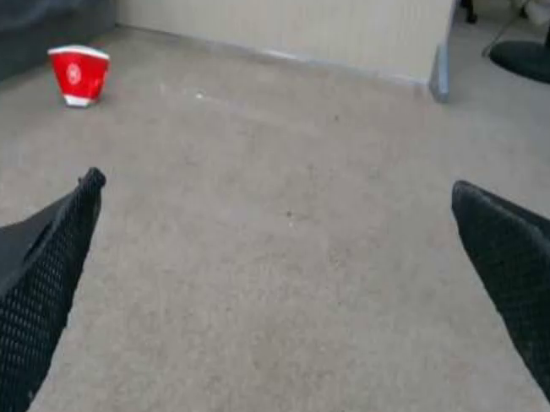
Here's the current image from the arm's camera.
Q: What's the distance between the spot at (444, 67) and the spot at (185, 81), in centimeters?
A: 80.6 centimeters
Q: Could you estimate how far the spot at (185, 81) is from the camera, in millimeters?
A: 1201 millimeters
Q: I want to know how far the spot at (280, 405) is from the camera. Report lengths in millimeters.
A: 469 millimeters
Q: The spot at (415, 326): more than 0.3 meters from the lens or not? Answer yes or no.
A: yes
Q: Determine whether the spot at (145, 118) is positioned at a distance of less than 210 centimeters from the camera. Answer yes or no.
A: yes
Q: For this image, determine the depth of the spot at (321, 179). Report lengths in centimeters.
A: 87.0 centimeters
